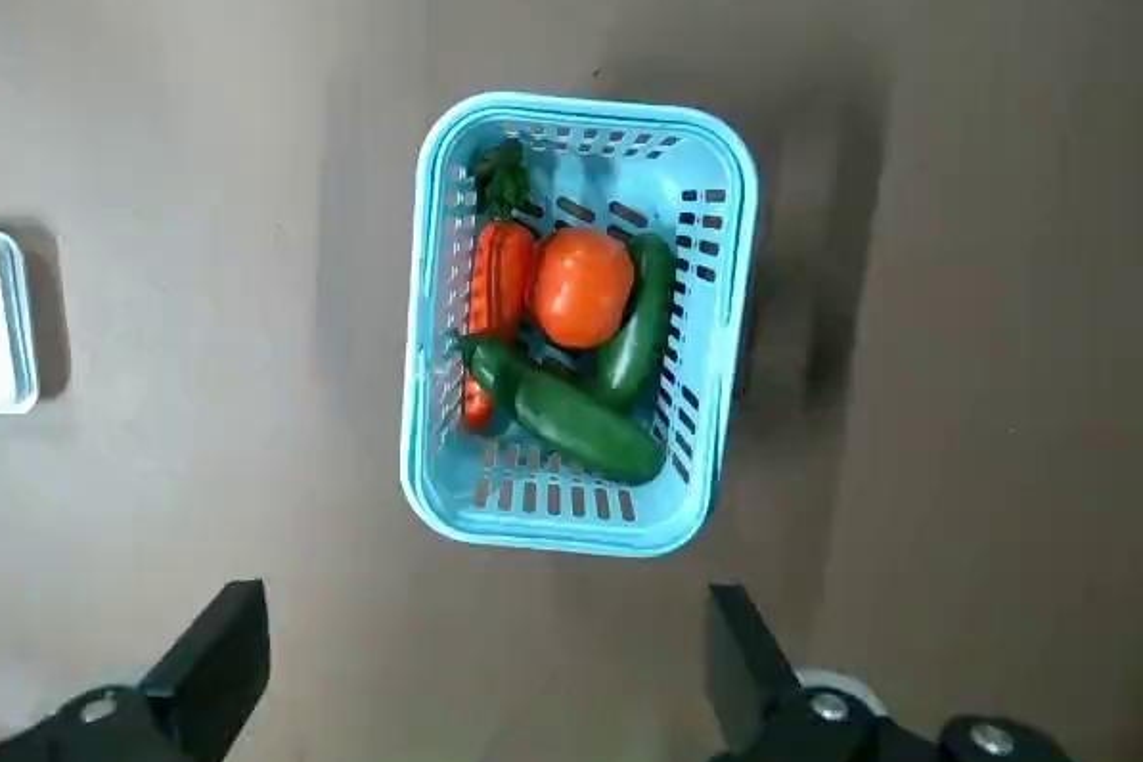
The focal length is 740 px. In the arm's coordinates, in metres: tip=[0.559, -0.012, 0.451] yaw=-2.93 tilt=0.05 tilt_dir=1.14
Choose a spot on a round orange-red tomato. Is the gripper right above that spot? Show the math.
Round orange-red tomato: at (581, 286)
Spot straight below the gripper: (537, 325)
Gap right in the picture ≈ 0.032 m
Gap up in the picture ≈ 0.029 m
Picture right, in the arm's axes = (cos(yaw), sin(yaw)) = (cos(-2.93), sin(-2.93)) = (-0.978, -0.210)
Picture up, in the arm's axes = (-sin(yaw), cos(yaw)) = (0.210, -0.978)
Move = gap right * picture right + gap up * picture up = 0.032 * (-0.978, -0.210) + 0.029 * (0.210, -0.978) = (-0.025, -0.035) m
New position = tip + move = (0.559, -0.012) + (-0.025, -0.035) = (0.534, -0.047) m
Distance to move = sqrt((-0.025)^2 + (-0.035)^2) = 0.043 m
Lined up (within 0.02 m)? 0.043 >= 0.02, so no
